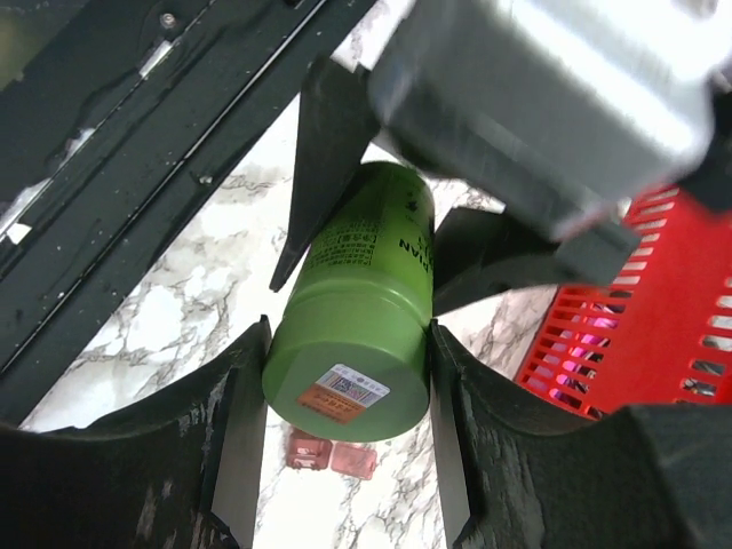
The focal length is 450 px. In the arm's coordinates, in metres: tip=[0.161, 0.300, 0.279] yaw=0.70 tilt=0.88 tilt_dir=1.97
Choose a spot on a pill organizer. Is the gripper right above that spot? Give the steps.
Pill organizer: pixel (332, 455)
Spot straight below the gripper: (350, 336)
Gap right in the picture ≈ 0.056 m (as if seen from straight overhead; perspective puts the point's pixel left of the landing spot)
Gap up in the picture ≈ -0.152 m
Picture right, in the arm's axes = (cos(yaw), sin(yaw)) = (cos(0.70), sin(0.70)) = (0.765, 0.644)
Picture up, in the arm's axes = (-sin(yaw), cos(yaw)) = (-0.644, 0.765)
Move = gap right × picture right + gap up × picture up = 0.056 × (0.765, 0.644) + (-0.152) × (-0.644, 0.765) = (0.141, -0.080) m
Goal = tip + move = (0.161, 0.300) + (0.141, -0.080) = (0.302, 0.220) m
Length of the move = √(0.141² + (-0.080)²) = 0.162 m
Lined up (within 0.02 m)? 0.162 ≥ 0.02, so no
